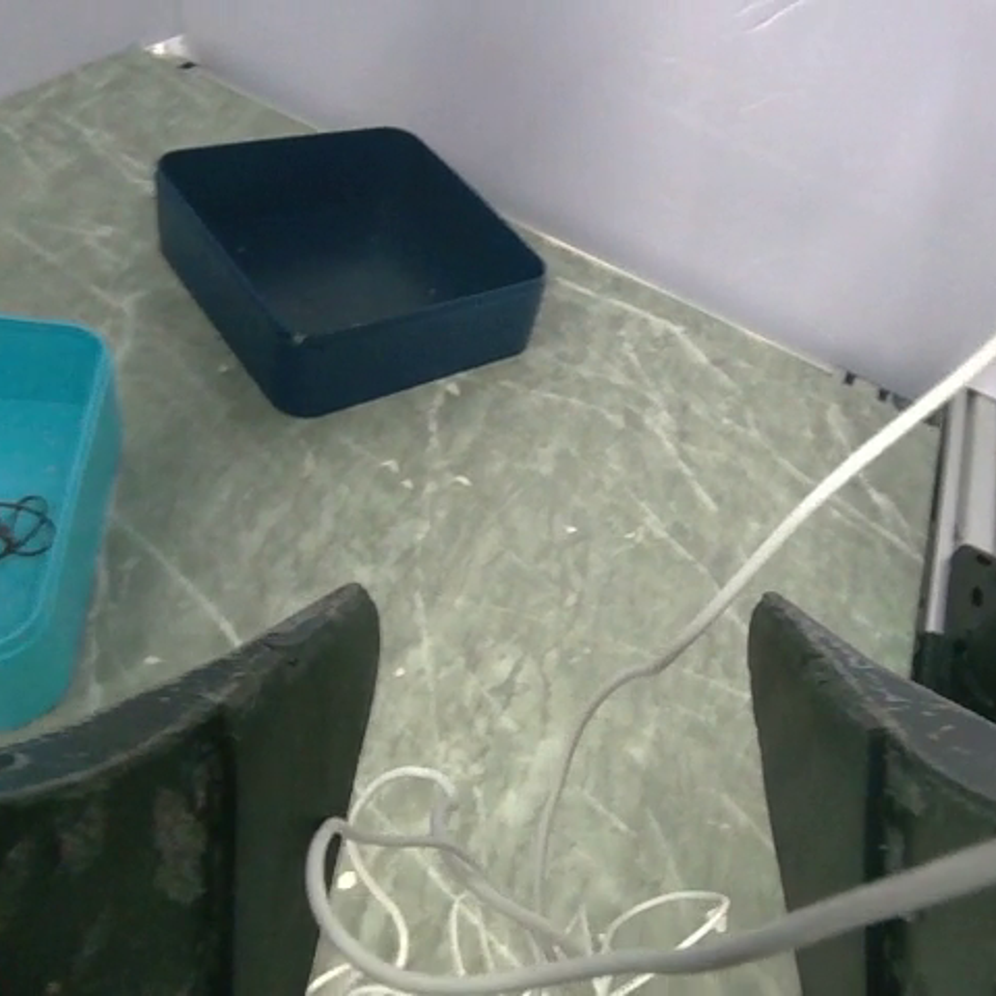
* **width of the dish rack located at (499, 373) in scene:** Not in view.
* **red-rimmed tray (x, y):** No red-rimmed tray in view.
